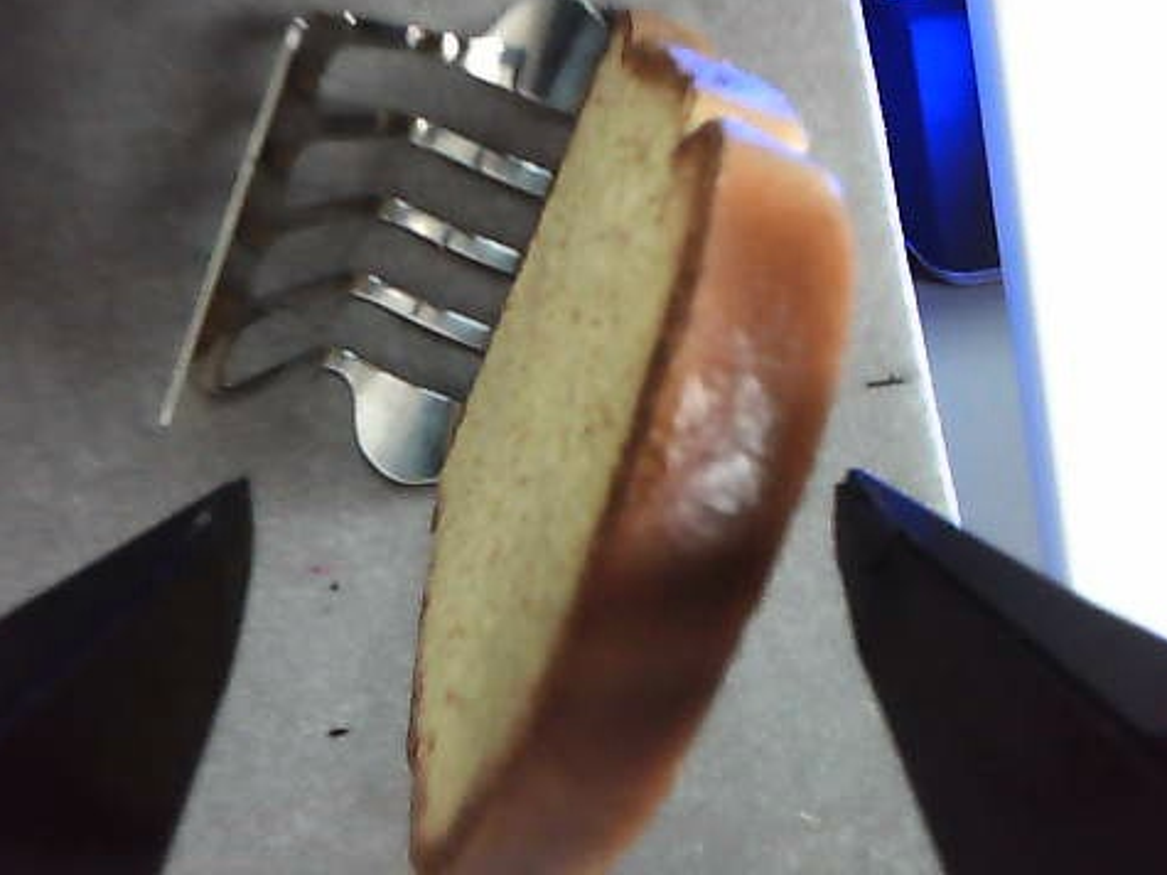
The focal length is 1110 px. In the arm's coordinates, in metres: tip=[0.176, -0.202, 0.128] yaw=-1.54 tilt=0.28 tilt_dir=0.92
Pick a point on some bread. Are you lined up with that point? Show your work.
Bread: at (600, 460)
Where the gripper would land: (543, 512)
Offset right in the image ≈ 0.010 m
Offset up in the image ≈ 0.015 m
Image right, in the arm's axes = (cos(yaw), sin(yaw)) = (cos(-1.54), sin(-1.54)) = (0.031, -1.000)
Image up, in the arm's axes = (-sin(yaw), cos(yaw)) = (1.000, 0.031)
Move = offset right × image right + offset up × image up = 0.010 × (0.031, -1.000) + 0.015 × (1.000, 0.031) = (0.015, -0.010) m
New position = tip + move = (0.176, -0.202) + (0.015, -0.010) = (0.191, -0.212) m
Distance to move = √(0.015² + (-0.010)²) = 0.018 m
Lined up (within 0.02 m)? 0.018 < 0.02, so yes
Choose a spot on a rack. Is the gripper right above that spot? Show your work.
Rack: at (423, 310)
Where the gripper would land: (543, 512)
Offset right in the image ≈ -0.054 m
Offset up in the image ≈ -0.001 m
Image right, in the arm's axes = (cos(yaw), sin(yaw)) = (cos(-1.54), sin(-1.54)) = (0.031, -1.000)
Image up, in the arm's axes = (-sin(yaw), cos(yaw)) = (1.000, 0.031)
Move = offset right × image right + offset up × image up = -0.054 × (0.031, -1.000) + (-0.001) × (1.000, 0.031) = (-0.003, 0.054) m
New position = tip + move = (0.176, -0.202) + (-0.003, 0.054) = (0.173, -0.148) m
Distance to move = √((-0.003)² + 0.054²) = 0.054 m
Lined up (within 0.02 m)? 0.054 ≥ 0.02, so no
